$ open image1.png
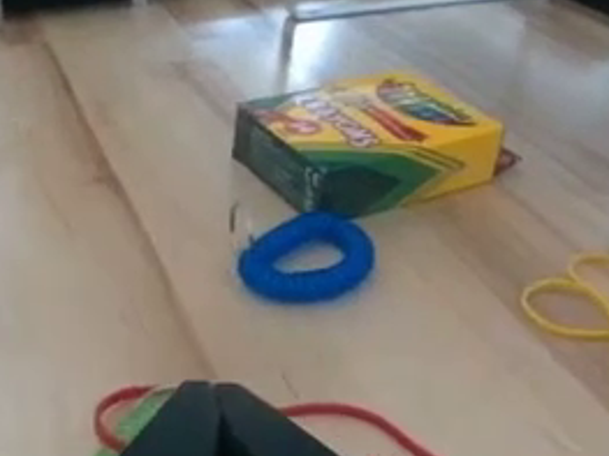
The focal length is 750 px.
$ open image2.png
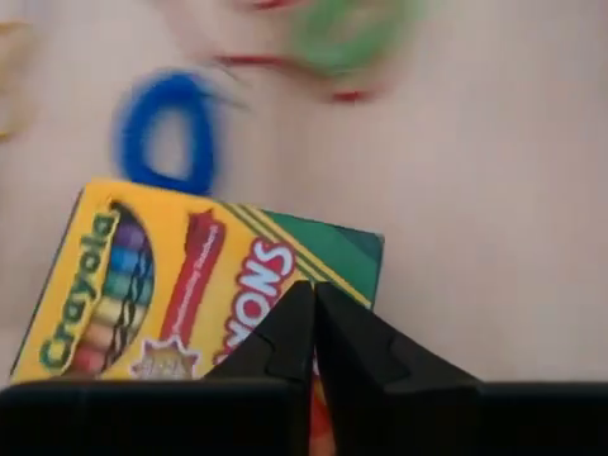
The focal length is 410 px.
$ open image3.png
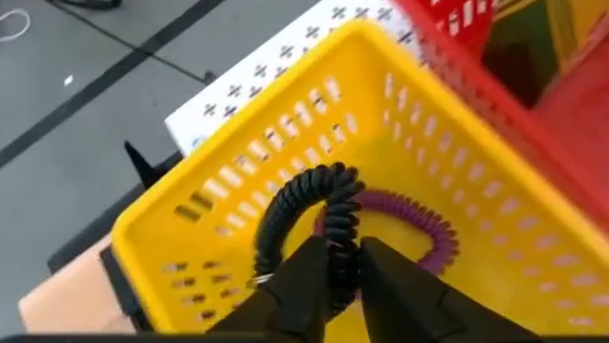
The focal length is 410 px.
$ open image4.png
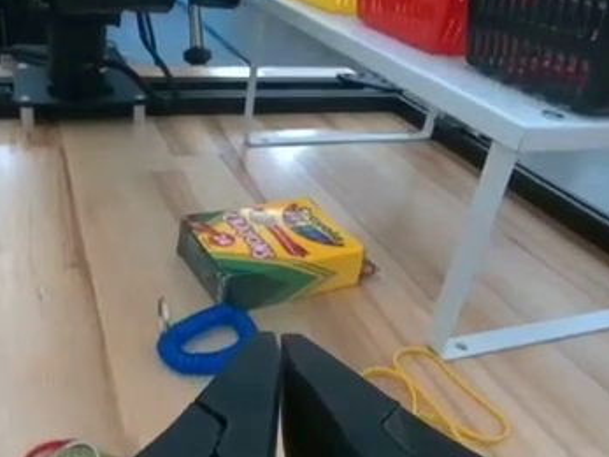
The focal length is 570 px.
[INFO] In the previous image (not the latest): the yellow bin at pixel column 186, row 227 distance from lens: 15.3 centimeters
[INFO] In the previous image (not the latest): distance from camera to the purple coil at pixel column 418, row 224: 16.1 centimeters
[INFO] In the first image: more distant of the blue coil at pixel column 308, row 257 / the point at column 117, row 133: the point at column 117, row 133
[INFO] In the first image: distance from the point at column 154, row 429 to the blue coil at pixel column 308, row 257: 22.1 centimeters
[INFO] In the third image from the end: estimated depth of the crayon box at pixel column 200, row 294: 11.3 centimeters
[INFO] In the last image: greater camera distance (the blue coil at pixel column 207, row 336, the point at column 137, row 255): the point at column 137, row 255
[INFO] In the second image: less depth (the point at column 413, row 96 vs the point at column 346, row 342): the point at column 346, row 342
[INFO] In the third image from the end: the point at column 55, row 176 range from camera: 16.3 centimeters
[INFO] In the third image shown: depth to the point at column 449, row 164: 14.1 centimeters
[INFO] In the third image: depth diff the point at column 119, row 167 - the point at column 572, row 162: 130.6 centimeters
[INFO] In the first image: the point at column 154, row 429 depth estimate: 8.4 centimeters
